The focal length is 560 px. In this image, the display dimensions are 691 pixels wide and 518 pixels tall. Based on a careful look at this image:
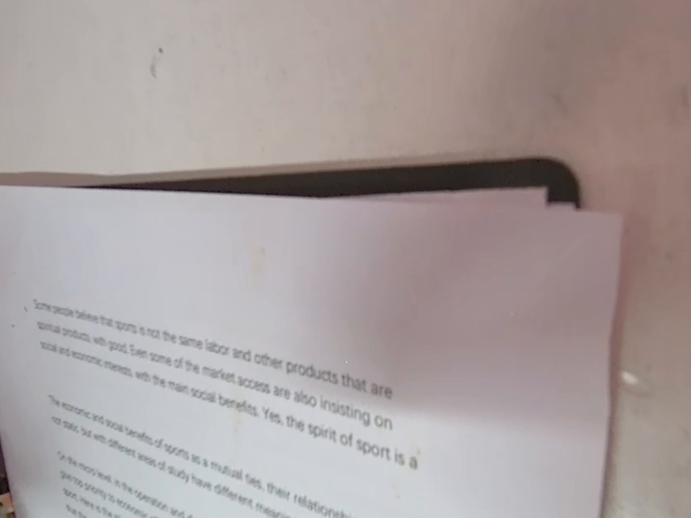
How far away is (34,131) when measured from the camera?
0.18 meters

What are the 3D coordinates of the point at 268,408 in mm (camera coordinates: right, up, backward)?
(-19, -35, -137)

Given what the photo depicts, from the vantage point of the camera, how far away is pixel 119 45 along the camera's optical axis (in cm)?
15.2

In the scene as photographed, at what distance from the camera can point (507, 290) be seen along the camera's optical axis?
0.10m

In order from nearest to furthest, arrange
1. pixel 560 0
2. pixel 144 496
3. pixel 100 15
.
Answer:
pixel 560 0 < pixel 100 15 < pixel 144 496

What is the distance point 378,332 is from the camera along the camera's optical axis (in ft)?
0.38

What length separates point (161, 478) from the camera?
170mm

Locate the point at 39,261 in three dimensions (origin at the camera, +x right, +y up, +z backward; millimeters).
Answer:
(-99, -2, -194)

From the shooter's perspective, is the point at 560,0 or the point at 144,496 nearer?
the point at 560,0

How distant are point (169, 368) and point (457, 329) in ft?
0.30

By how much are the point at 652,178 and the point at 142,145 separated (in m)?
0.12

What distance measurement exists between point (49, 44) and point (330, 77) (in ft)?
0.33

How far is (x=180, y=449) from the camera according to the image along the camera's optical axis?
6.37 inches

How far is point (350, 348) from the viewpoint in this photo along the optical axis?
0.12 metres

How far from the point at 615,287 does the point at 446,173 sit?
35 mm

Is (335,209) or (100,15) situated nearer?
(335,209)

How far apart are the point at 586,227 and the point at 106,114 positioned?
0.423 feet

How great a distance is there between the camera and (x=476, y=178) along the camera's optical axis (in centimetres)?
9.8

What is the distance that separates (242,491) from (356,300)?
0.07 metres

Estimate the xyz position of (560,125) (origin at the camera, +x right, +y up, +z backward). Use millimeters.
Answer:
(34, 20, -88)

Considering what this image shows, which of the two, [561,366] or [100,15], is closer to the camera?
[561,366]

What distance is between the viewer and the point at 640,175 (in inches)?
3.20

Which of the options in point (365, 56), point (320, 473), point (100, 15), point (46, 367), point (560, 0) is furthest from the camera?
point (46, 367)
